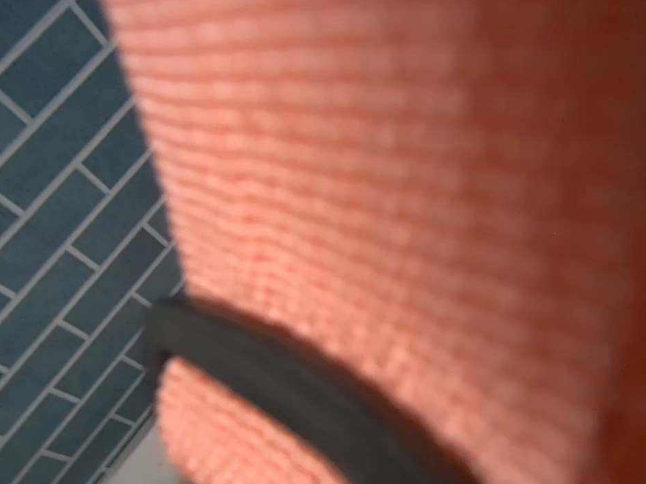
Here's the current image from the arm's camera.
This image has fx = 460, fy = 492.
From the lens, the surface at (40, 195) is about 0.428 m away.
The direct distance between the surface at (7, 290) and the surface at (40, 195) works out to 0.087 m.
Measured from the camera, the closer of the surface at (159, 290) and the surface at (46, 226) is the surface at (46, 226).
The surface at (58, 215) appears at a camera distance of 0.441 m.
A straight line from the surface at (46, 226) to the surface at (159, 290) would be 0.128 m long.
